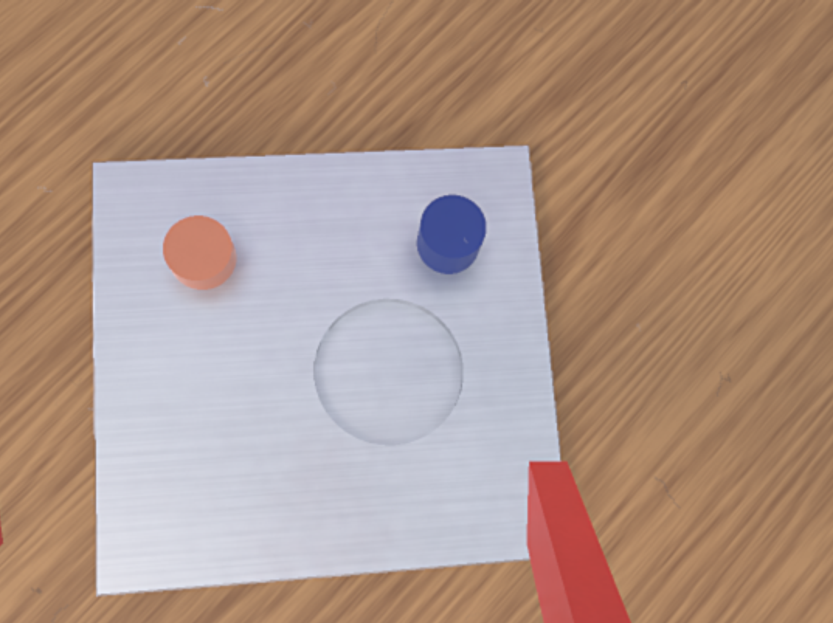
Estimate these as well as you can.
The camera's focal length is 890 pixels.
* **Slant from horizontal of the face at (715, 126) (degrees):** 0
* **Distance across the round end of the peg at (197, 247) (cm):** 1.7
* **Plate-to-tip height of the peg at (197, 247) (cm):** 0.8
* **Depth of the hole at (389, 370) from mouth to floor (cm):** 0.4
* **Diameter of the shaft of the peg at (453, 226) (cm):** 1.7
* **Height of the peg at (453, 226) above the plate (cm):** 1.4
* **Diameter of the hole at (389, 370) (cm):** 3.8
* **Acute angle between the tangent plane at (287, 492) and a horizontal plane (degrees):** 0
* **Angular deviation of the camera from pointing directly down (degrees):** 15
